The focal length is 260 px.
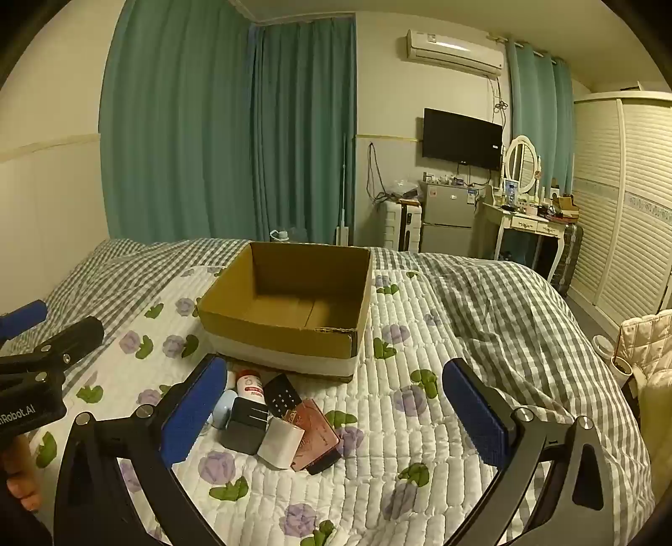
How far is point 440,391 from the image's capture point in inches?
11.10

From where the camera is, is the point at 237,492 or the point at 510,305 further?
the point at 510,305

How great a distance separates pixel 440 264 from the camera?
569mm

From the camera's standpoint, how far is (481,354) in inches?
11.99

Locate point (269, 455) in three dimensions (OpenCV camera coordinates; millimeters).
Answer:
(-72, 190, 233)

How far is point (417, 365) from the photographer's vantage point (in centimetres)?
33.2

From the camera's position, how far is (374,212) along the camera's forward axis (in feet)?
7.213

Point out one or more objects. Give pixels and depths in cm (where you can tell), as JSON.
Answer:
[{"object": "quilt", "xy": [420, 462], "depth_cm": 21.0}, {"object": "dressing table", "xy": [524, 222], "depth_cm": 158.6}, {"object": "black keypad remote", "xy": [282, 395], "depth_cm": 31.8}, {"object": "brown wallet", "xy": [317, 439], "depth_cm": 24.6}, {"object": "white block", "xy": [280, 442], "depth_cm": 23.8}, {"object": "wardrobe", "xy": [621, 201]}]

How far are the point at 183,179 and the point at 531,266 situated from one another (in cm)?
296.0

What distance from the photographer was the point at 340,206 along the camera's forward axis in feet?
7.425

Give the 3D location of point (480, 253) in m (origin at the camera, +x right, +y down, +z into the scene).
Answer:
(1.292, -0.262, 2.049)

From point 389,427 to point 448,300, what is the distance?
24.9cm

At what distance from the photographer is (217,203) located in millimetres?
1630

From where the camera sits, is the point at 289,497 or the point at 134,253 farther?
the point at 134,253

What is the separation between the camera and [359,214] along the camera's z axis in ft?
7.350

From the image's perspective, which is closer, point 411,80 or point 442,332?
point 442,332

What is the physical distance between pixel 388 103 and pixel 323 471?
236.7cm

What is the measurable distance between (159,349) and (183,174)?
1.265 meters
